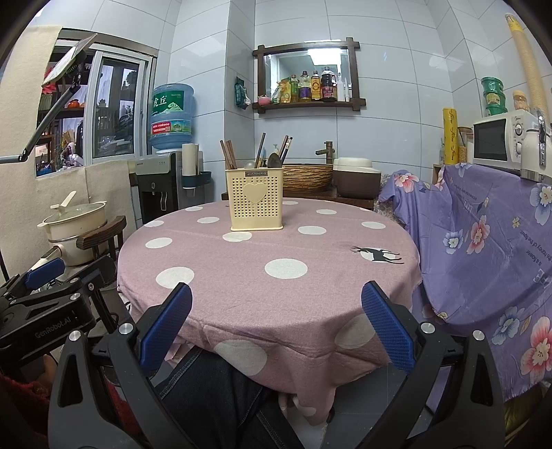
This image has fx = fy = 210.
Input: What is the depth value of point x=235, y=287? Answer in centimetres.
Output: About 30.2cm.
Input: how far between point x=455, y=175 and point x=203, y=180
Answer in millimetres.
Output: About 1395mm.
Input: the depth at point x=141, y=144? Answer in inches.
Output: About 43.6in.
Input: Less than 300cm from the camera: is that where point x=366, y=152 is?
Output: Yes.
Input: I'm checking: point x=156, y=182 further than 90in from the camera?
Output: No.
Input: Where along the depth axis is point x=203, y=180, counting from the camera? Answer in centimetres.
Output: About 109.6cm.
